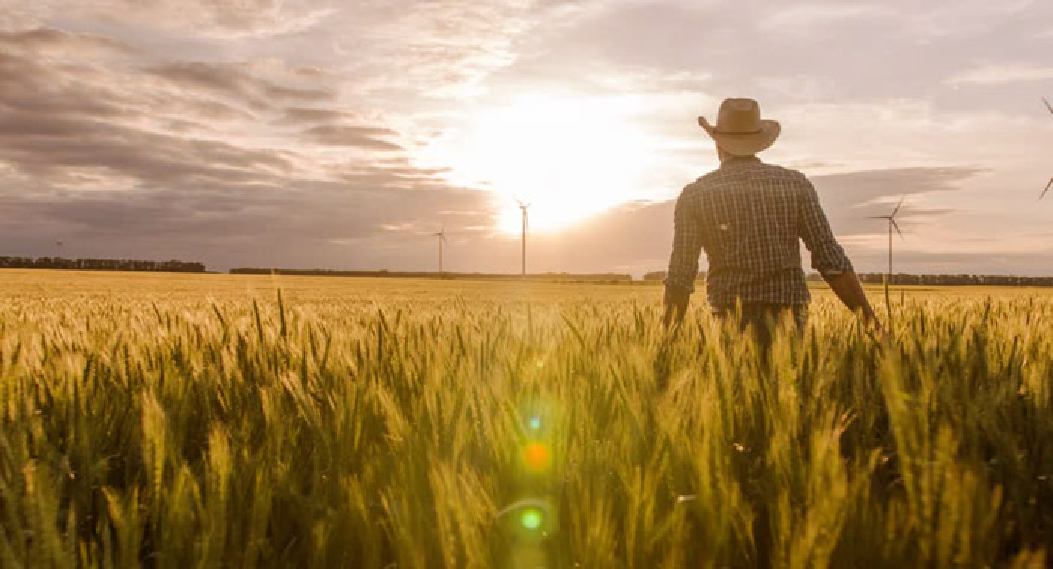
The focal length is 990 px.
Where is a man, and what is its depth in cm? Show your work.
Location: (752, 232)
Opposite edges: (722, 103), (798, 325)
Span in the image = √((798 - 722)² + (325 - 103)²) = 235 px
Physical span ≈ 88.5 cm
Depth = focal length × physical span / span in the image = 990 × 88.5 / 235 = 372.8 cm
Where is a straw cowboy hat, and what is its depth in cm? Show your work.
Location: (740, 128)
Opposite edges: (698, 119), (778, 134)
Span in the image = √((778 - 698)² + (134 - 119)²) = 81 px
Physical span ≈ 31.2 cm
Depth = focal length × physical span / span in the image = 990 × 31.2 / 81 = 381.3 cm
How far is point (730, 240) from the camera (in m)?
3.782
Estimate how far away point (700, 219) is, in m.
3.853
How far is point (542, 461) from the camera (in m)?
1.596
